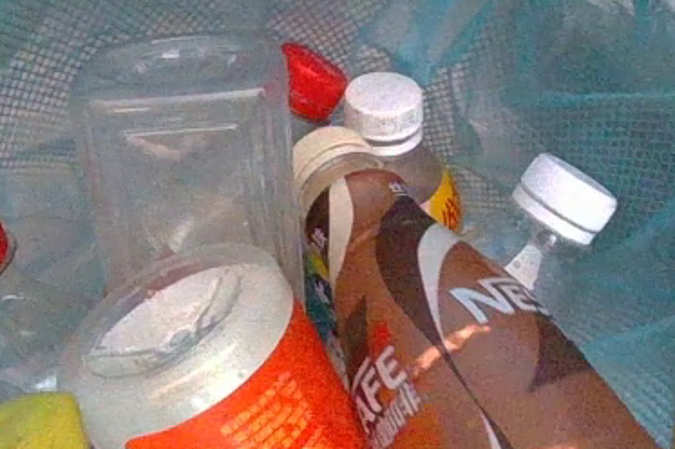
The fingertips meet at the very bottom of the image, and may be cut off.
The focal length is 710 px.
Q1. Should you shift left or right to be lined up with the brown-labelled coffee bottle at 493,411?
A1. right

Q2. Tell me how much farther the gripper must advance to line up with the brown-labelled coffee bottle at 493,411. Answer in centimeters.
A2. 3.4

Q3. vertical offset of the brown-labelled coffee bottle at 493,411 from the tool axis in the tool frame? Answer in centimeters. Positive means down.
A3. 3.1

